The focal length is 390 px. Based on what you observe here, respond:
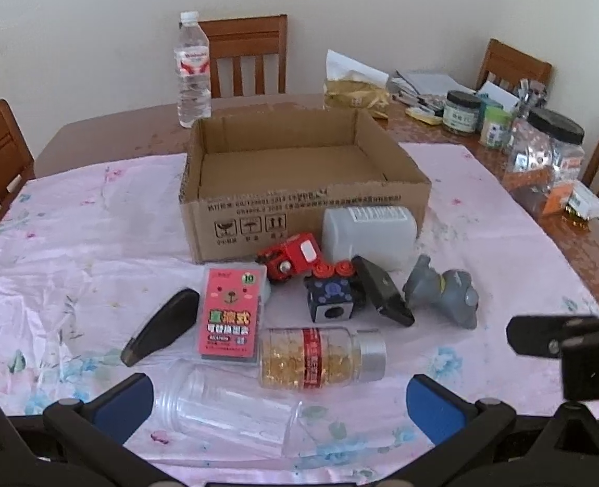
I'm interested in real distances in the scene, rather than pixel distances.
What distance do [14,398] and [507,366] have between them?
0.437m

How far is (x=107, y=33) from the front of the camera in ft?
3.798

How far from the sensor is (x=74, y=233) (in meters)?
0.424

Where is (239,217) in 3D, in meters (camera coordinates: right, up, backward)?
(-0.056, 0.025, -0.362)

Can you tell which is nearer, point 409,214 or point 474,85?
point 409,214

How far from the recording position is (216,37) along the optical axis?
123.5 cm

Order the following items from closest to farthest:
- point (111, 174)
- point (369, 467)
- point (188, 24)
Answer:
1. point (369, 467)
2. point (111, 174)
3. point (188, 24)

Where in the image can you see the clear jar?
(228, 407)

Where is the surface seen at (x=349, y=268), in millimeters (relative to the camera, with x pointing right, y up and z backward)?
(45, -22, -350)

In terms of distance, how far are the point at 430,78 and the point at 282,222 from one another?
1.358 m

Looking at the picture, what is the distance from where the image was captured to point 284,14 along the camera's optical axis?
4.202ft

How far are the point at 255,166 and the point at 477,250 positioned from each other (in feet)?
1.023

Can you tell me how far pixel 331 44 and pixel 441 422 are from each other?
1.542 m

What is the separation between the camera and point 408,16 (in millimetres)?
1362

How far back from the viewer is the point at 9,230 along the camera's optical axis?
1.406 feet

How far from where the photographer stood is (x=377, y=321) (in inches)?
13.30

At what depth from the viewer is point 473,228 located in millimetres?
458

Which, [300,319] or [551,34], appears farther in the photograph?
[551,34]
